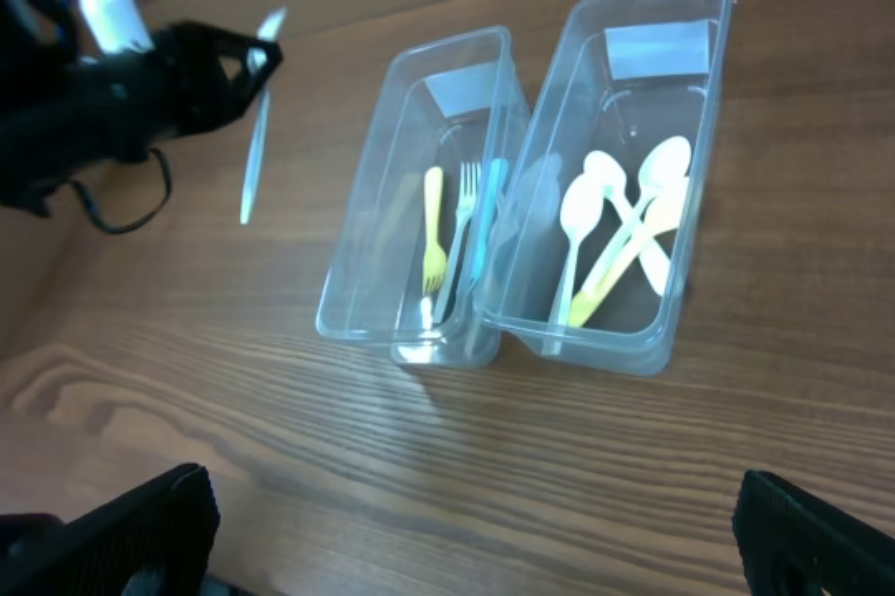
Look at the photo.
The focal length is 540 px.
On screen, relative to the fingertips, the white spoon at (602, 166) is higher.
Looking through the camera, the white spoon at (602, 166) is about 0.487 metres away.
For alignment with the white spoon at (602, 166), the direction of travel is right.
